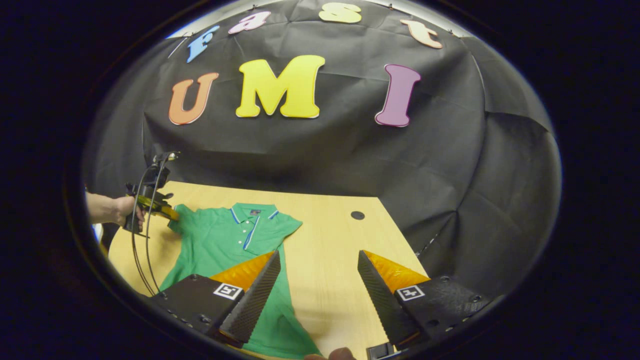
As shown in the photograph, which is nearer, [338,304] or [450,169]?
[338,304]

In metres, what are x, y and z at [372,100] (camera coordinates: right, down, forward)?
(0.185, -0.341, 0.481)

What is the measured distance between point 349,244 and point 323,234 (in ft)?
0.289

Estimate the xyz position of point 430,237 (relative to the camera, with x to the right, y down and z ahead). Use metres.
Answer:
(0.581, 0.319, 0.662)

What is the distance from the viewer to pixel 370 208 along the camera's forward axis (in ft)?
2.127

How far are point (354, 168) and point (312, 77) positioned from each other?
447mm

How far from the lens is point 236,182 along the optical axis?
0.704 metres

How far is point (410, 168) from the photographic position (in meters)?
0.611

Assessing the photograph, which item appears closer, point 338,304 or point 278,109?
point 338,304

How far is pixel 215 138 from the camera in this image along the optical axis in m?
0.573

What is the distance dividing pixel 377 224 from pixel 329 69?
2.178 ft

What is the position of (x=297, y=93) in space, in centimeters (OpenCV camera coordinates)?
(-8.4, -37.2, 49.1)

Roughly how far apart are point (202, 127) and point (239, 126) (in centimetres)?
20.4

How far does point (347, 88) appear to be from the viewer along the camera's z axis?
470mm

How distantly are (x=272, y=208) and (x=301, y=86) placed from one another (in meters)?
0.515

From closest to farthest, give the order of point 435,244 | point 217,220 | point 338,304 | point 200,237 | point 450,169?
point 338,304, point 200,237, point 217,220, point 450,169, point 435,244

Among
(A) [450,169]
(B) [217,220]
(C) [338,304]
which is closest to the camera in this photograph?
(C) [338,304]

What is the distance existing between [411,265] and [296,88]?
751 millimetres

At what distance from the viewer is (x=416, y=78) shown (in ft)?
1.291

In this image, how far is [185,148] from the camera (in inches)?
22.67

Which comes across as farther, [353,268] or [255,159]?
[255,159]

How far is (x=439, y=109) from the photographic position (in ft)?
1.455

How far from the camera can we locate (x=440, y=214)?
57.4cm
